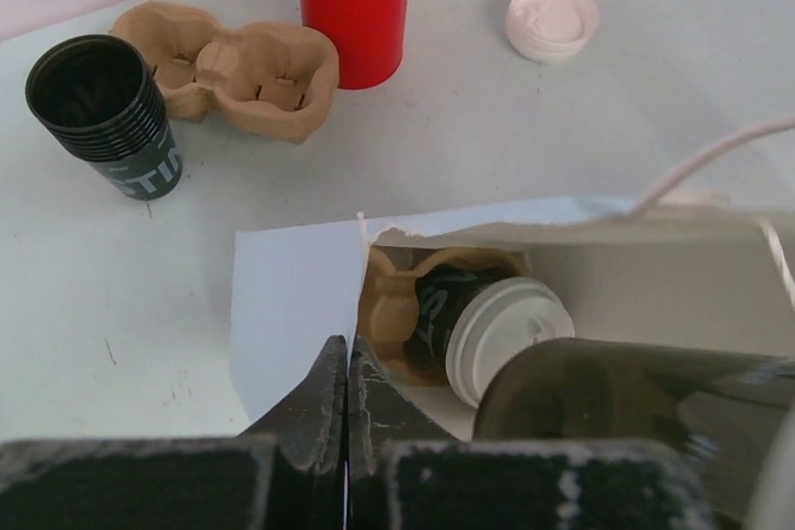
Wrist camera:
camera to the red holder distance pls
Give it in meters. 0.478 m.
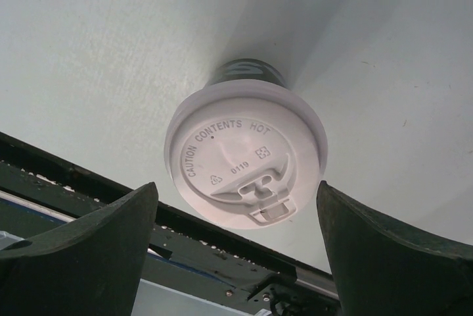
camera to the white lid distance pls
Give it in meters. 0.140 m.
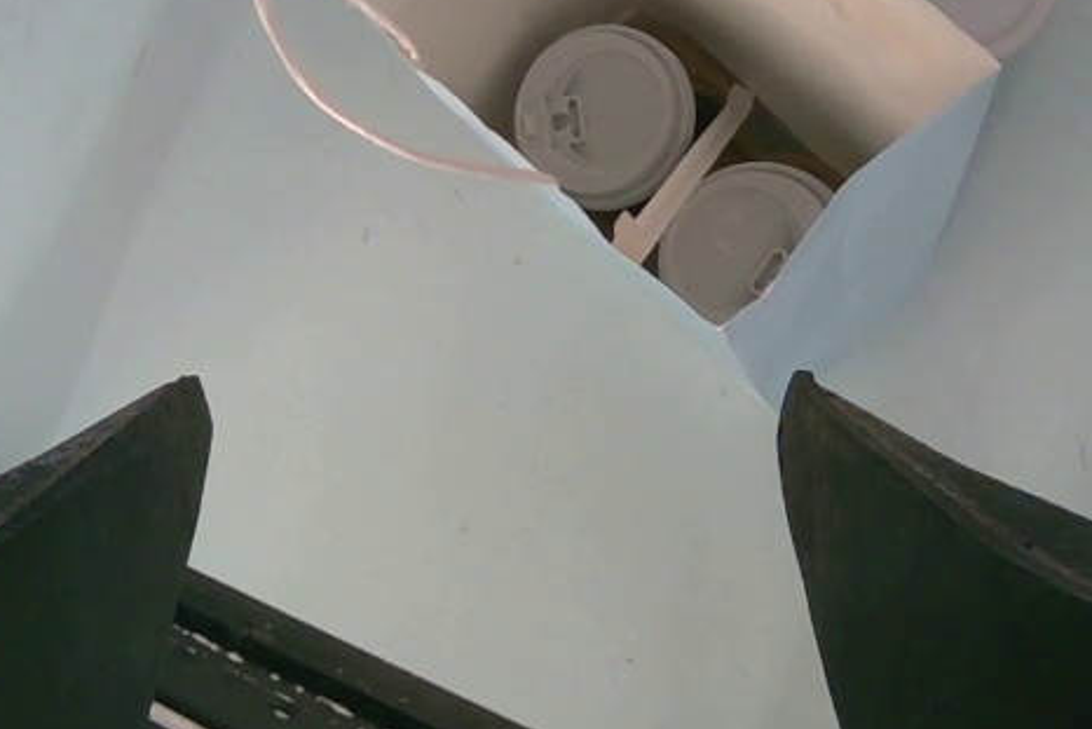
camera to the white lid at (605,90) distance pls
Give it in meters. 0.494 m.
